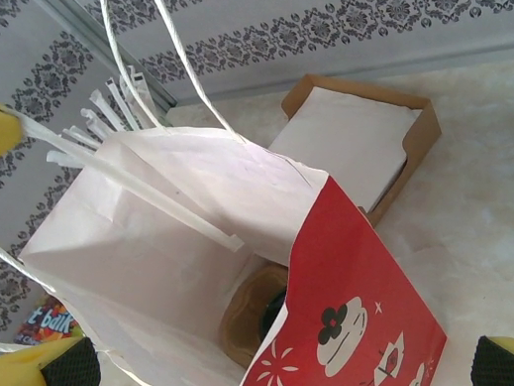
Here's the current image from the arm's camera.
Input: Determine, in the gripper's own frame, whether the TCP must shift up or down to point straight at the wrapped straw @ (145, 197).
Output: down
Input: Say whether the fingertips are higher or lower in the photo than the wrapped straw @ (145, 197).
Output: Lower.
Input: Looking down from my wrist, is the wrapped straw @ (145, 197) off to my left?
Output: Yes.
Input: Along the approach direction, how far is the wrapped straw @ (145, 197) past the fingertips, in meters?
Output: 0.204
